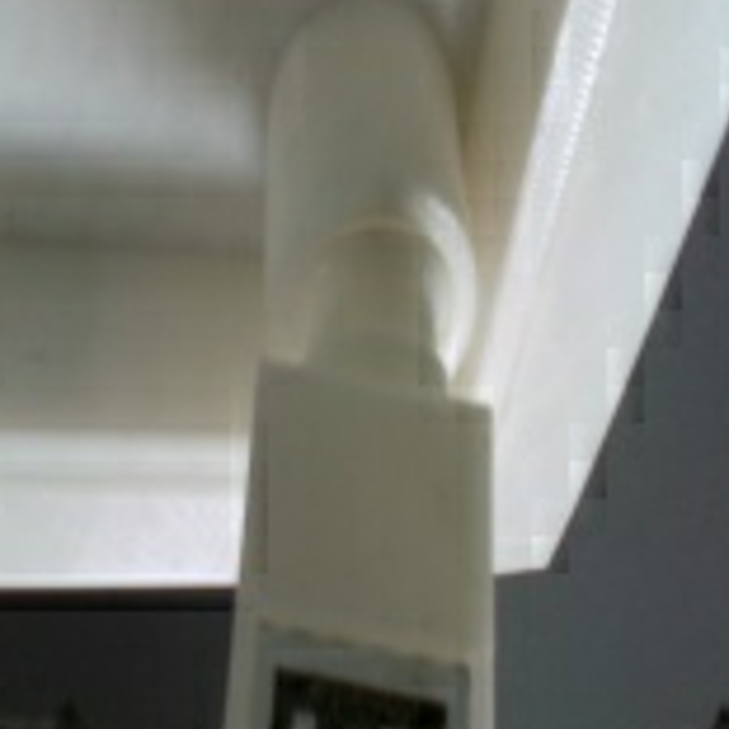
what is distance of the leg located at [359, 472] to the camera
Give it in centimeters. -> Around 9.3 centimeters.
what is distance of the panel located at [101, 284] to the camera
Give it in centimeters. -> Around 13.6 centimeters.
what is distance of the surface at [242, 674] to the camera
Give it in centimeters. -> Around 8.6 centimeters.
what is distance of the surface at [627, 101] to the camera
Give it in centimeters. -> Around 10.1 centimeters.
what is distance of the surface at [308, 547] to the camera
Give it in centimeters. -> Around 9.0 centimeters.
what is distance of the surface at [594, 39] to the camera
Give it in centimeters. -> Around 9.6 centimeters.
